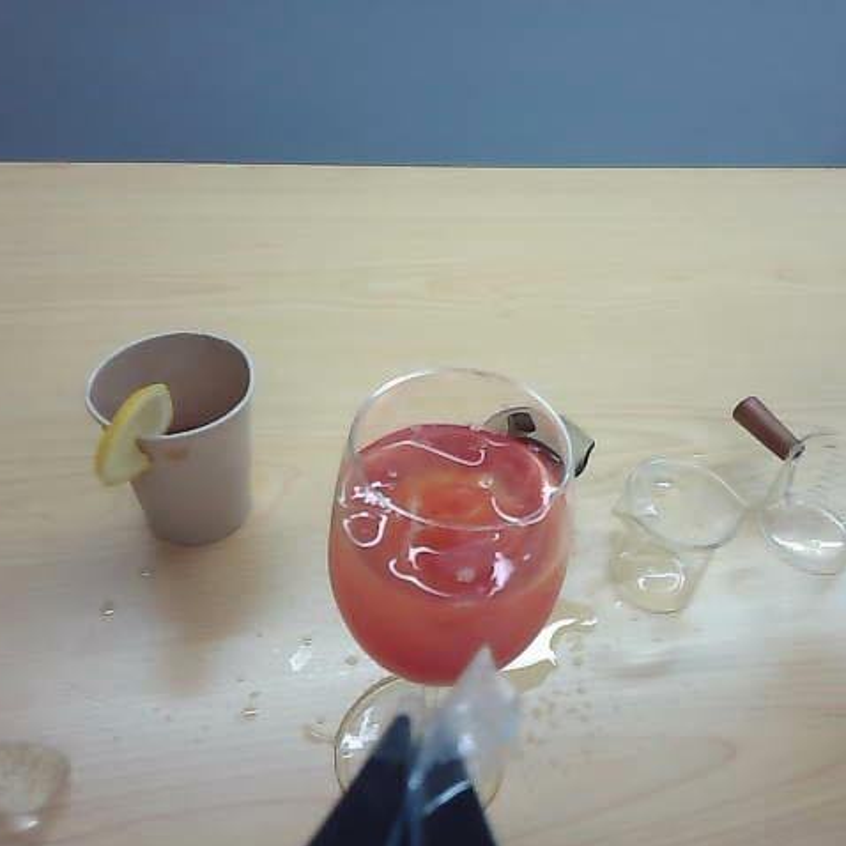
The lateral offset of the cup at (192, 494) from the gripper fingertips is 143 millimeters left.
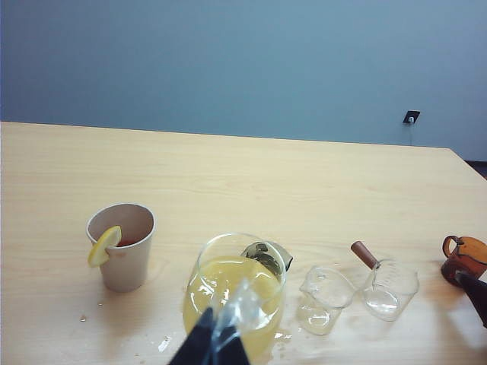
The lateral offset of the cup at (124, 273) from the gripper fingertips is 142 millimeters left.
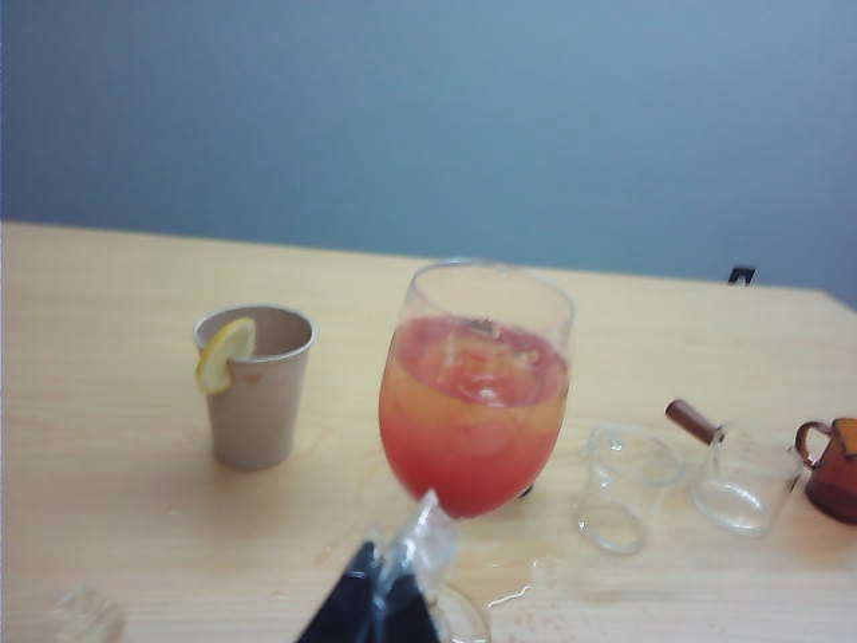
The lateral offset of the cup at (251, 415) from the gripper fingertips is 114 millimeters left.
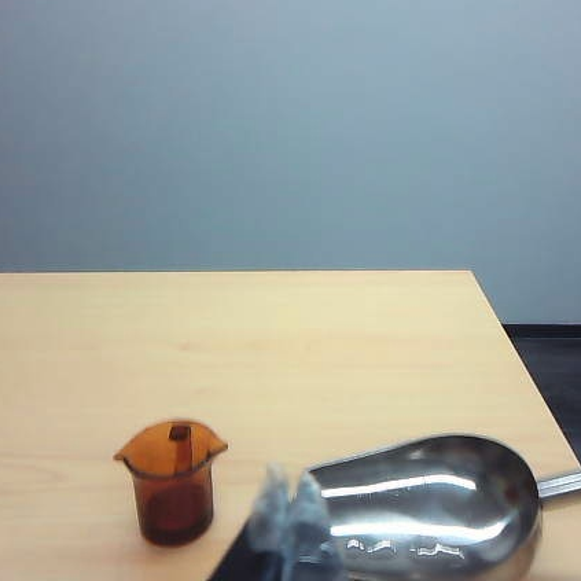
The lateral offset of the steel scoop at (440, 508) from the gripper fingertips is 65 millimeters right.
